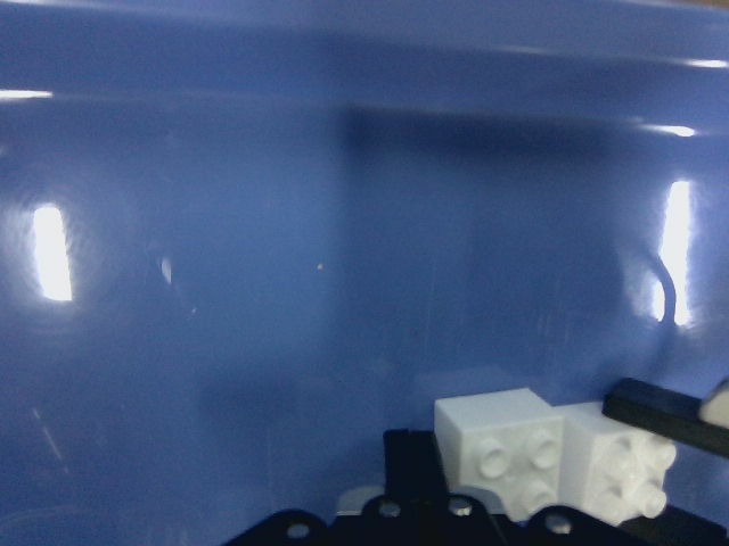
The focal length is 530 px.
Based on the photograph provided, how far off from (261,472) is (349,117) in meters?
0.100

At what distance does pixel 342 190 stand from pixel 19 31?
0.075 meters

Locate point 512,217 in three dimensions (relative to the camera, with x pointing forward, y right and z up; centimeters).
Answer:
(15.2, 4.2, 1.7)

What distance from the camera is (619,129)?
15.5cm

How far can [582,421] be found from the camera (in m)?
0.159

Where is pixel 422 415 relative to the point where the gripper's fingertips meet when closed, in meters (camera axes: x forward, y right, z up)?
(-0.001, 0.004, 0.015)

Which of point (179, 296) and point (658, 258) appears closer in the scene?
point (179, 296)

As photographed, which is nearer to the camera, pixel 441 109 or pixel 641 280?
pixel 441 109

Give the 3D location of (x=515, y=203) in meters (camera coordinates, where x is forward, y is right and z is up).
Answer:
(0.152, 0.042, 0.021)

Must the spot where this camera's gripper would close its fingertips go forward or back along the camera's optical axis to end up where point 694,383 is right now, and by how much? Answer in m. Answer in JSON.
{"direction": "forward", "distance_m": 0.024}

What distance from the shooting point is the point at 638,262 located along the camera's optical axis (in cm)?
16.7

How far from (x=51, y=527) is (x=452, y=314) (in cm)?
12.2

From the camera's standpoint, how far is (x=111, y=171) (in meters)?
0.123

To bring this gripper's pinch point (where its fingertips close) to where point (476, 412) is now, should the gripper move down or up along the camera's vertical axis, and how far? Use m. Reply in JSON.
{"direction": "up", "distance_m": 0.019}

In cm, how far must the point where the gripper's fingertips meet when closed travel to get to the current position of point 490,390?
3.4

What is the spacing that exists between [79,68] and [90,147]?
0.68 inches

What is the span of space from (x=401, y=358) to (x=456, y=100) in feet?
0.239

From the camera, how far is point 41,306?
0.412 feet

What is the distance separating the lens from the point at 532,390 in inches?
6.57

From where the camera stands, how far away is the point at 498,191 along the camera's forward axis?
0.491 feet

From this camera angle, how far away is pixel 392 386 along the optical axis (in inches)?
6.06

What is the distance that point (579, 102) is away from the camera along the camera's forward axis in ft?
0.472

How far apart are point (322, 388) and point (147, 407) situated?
46mm

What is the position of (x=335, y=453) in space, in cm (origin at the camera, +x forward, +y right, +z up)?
(15.4, -0.9, -5.2)

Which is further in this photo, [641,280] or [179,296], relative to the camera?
[641,280]
